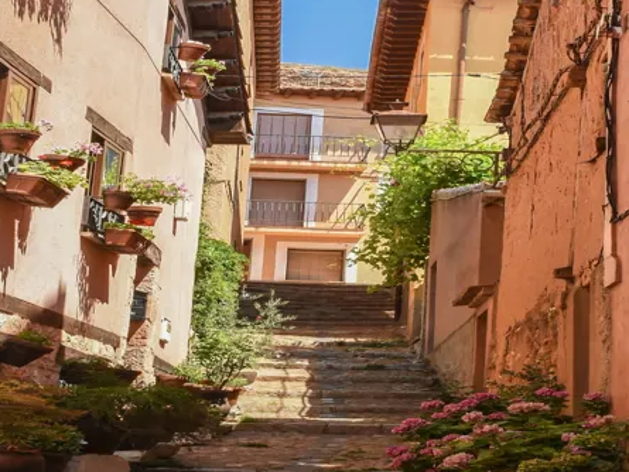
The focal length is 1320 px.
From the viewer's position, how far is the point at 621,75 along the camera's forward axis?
918cm

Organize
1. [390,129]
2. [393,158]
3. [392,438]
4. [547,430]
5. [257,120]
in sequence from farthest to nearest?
[257,120] → [393,158] → [390,129] → [392,438] → [547,430]

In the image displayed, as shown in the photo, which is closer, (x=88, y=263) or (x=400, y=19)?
(x=88, y=263)

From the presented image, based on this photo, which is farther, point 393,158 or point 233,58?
point 393,158

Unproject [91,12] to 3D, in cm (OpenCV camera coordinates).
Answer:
(-218, -219, 1288)

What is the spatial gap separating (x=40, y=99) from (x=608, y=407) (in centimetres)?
561

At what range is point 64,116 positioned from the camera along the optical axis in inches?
481

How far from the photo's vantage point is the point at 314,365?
68.8ft

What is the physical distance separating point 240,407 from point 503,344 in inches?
162

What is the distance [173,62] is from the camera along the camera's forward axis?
52.9 feet

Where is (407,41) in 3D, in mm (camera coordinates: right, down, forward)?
(2078, -4327, 29147)

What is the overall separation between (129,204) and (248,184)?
23158 millimetres

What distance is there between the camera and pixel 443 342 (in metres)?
19.8

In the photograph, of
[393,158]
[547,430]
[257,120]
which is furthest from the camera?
[257,120]

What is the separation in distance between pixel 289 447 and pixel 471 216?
4.40 meters

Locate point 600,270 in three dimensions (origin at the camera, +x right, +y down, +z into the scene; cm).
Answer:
(211, 26, 967)

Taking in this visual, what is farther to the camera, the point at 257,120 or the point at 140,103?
the point at 257,120

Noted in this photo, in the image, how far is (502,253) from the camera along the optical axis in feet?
52.3

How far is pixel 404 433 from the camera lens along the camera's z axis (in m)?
10.4

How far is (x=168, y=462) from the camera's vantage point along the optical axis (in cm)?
1311

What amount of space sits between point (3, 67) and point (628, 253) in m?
5.28

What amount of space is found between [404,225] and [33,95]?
1210 centimetres

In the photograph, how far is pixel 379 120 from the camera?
1826 centimetres
